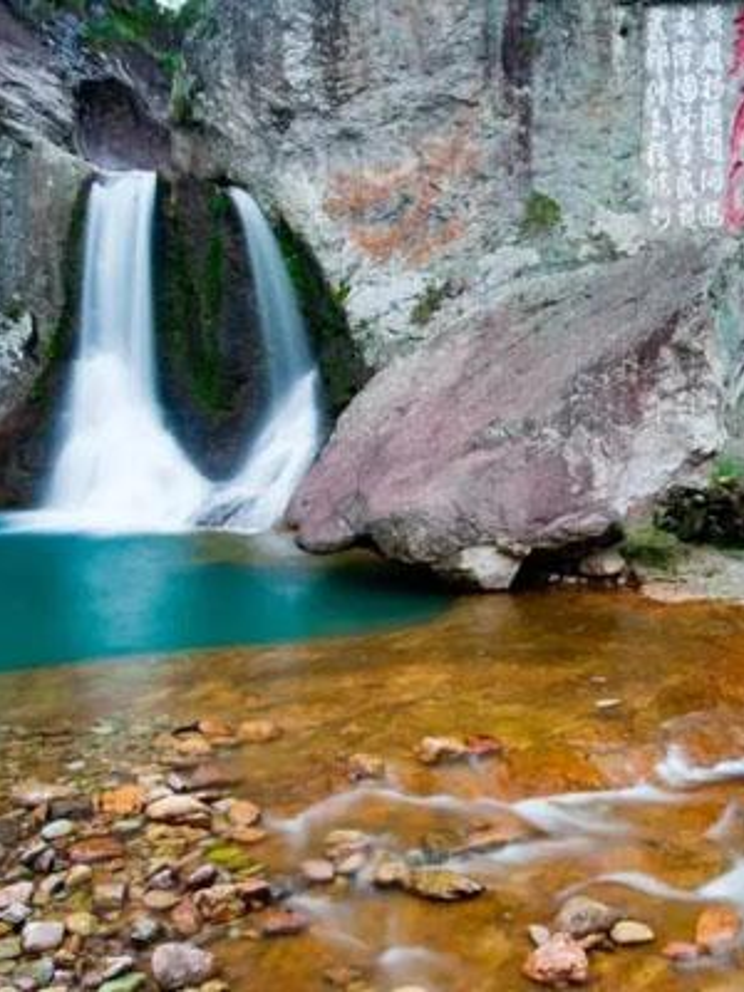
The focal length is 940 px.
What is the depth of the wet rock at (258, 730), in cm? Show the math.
Endpoints: (236, 733), (281, 730)
True size ≈ 18.3 cm
Apparent size = √((281 − 236)² + (733 − 730)²) = 45 px
Distance from the camera = focal length × true size ÷ apparent size = 940 × 18.3 ÷ 45 = 382.3 cm
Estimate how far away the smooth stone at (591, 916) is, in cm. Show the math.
Endpoints: (555, 916), (621, 916)
True size ≈ 17.4 cm
Apparent size = 621 − 555 = 66 px
Distance from the camera = focal length × true size ÷ apparent size = 940 × 17.4 ÷ 66 = 247.8 cm
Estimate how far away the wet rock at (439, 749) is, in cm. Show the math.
Endpoints: (417, 753), (465, 744)
True size ≈ 18.9 cm
Apparent size = √((465 − 417)² + (753 − 744)²) = 49 px
Distance from the camera = focal length × true size ÷ apparent size = 940 × 18.9 ÷ 49 = 362.6 cm
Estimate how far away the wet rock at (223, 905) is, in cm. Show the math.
Endpoints: (199, 911), (240, 895)
True size ≈ 12.3 cm
Apparent size = √((240 − 199)² + (911 − 895)²) = 44 px
Distance from the camera = focal length × true size ÷ apparent size = 940 × 12.3 ÷ 44 = 262.8 cm
